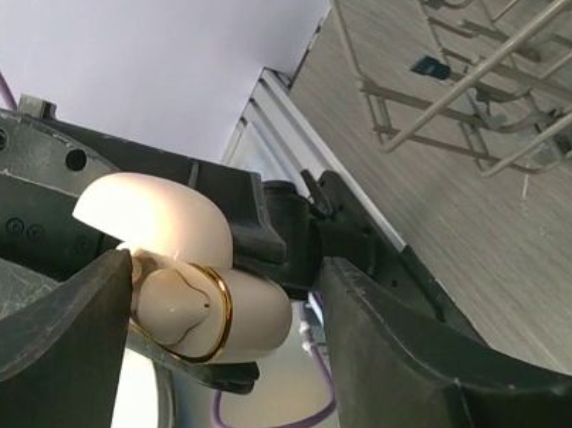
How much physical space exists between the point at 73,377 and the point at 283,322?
0.055 metres

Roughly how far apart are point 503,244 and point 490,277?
2.4 centimetres

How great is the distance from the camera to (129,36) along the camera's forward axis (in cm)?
61.1

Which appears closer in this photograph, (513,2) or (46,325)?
(46,325)

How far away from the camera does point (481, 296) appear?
1.314 ft

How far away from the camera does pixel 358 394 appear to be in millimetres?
102

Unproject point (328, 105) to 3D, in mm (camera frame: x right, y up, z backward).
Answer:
(43, 113, -580)

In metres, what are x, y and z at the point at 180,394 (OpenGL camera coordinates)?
(-0.150, -0.256, -0.783)

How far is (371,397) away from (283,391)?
50.6 cm

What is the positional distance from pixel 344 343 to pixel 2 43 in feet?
1.941

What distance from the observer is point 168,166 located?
0.195 meters

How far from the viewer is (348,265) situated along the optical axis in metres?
0.132

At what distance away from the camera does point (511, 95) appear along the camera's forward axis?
0.340m

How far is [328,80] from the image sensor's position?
58.5cm

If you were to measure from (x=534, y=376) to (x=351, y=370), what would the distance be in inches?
1.63

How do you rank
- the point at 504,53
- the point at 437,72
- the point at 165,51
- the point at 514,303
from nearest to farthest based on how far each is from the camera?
the point at 504,53, the point at 437,72, the point at 514,303, the point at 165,51

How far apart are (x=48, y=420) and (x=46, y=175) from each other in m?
0.116

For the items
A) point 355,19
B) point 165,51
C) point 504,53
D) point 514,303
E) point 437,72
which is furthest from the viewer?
point 165,51

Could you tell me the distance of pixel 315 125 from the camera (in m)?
0.596

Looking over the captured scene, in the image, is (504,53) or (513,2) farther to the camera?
(513,2)

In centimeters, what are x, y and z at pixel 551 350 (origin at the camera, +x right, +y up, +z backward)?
(16.1, -8.3, -35.4)

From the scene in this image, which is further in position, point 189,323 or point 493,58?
point 493,58

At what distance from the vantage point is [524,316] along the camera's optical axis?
372 mm
